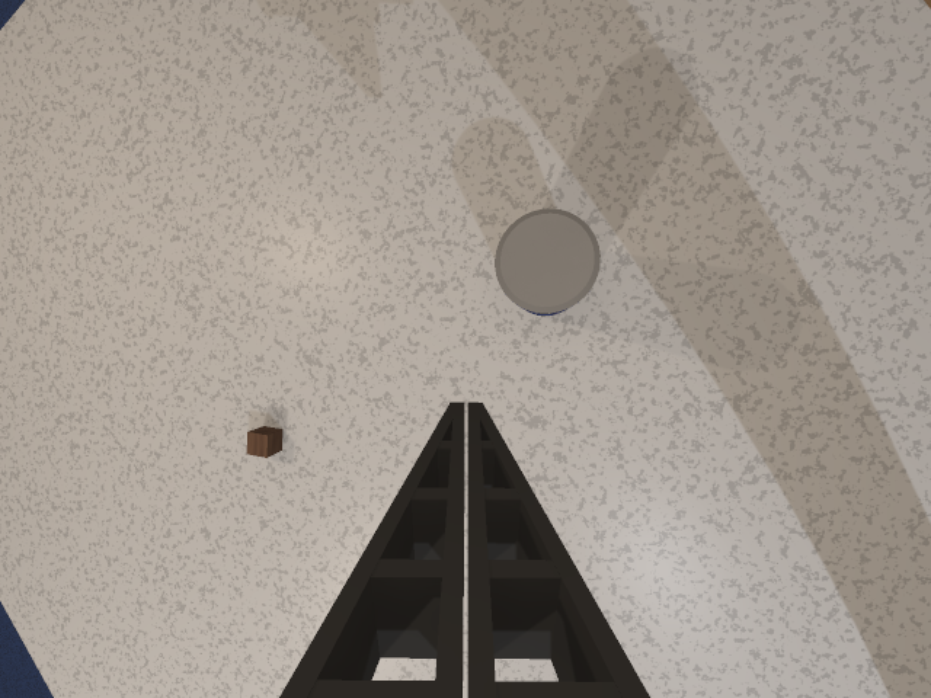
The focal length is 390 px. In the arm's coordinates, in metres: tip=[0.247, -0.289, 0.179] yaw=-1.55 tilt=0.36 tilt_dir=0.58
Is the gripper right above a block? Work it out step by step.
Block: pixel (265, 441)
Where the gripper would land: (518, 357)
Gap right in the image ~ -0.258 m
Gap up in the image ~ -0.091 m
Image right, in the arm's axes = (cos(yaw), sin(yaw)) = (cos(-1.55), sin(-1.55)) = (0.021, -1.000)
Image up, in the arm's axes = (-sin(yaw), cos(yaw)) = (1.000, 0.021)
Move = gap right * image right + gap up * image up = -0.258 * (0.021, -1.000) + (-0.091) * (1.000, 0.021) = (-0.096, 0.256) m
Goal = tip + move = (0.247, -0.289) + (-0.096, 0.256) = (0.151, -0.033) m
Distance to move = sqrt((-0.096)**2 + 0.256**2) = 0.273 m
Lined up (within 0.02 m)? 0.273 >= 0.02, so no
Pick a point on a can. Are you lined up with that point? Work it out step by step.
Can: pixel (547, 261)
Where the gripper would land: (518, 357)
Gap right in the image ~ 0.025 m
Gap up in the image ~ 0.071 m
Image right, in the arm's axes = (cos(yaw), sin(yaw)) = (cos(-1.55), sin(-1.55)) = (0.021, -1.000)
Image up, in the arm's axes = (-sin(yaw), cos(yaw)) = (1.000, 0.021)
Move = gap right * image right + gap up * image up = 0.025 * (0.021, -1.000) + 0.071 * (1.000, 0.021) = (0.072, -0.024) m
Goal = tip + move = (0.247, -0.289) + (0.072, -0.024) = (0.319, -0.313) m
Distance to move = sqrt(0.072**2 + (-0.024)**2) = 0.076 m
Lined up (within 0.02 m)? 0.076 >= 0.02, so no
